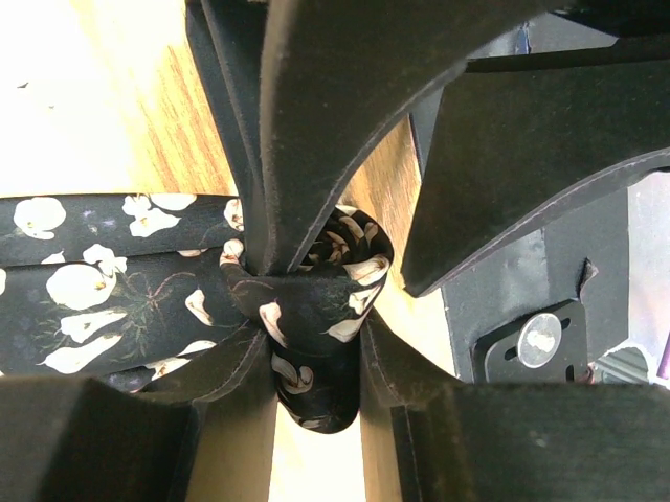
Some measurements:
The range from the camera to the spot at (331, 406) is 114 millimeters.
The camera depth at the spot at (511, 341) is 99 millimeters.
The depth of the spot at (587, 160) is 85 millimeters.
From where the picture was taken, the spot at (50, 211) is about 117 millimeters away.
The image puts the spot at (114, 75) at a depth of 118 millimeters.
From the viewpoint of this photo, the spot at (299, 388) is 112 millimeters away.
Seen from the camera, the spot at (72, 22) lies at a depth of 112 millimeters.
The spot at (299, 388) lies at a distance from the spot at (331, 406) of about 10 millimeters.
